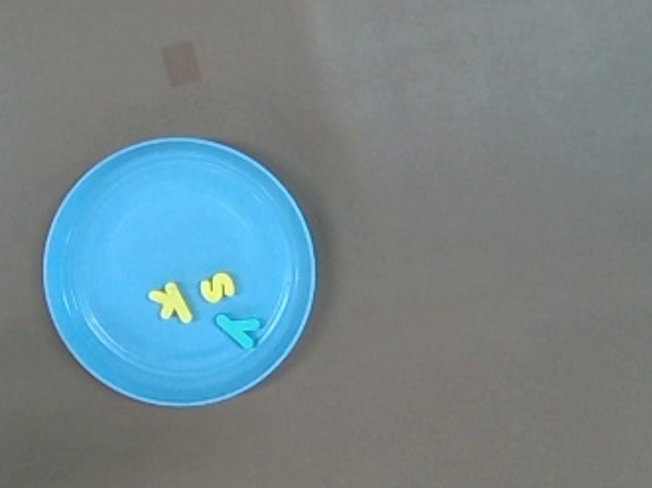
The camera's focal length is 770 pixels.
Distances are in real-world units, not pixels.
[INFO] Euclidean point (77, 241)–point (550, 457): 400mm
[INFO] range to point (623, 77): 587mm
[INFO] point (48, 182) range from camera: 556mm
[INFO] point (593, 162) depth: 592mm
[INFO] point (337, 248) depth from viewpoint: 581mm
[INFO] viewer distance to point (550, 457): 612mm
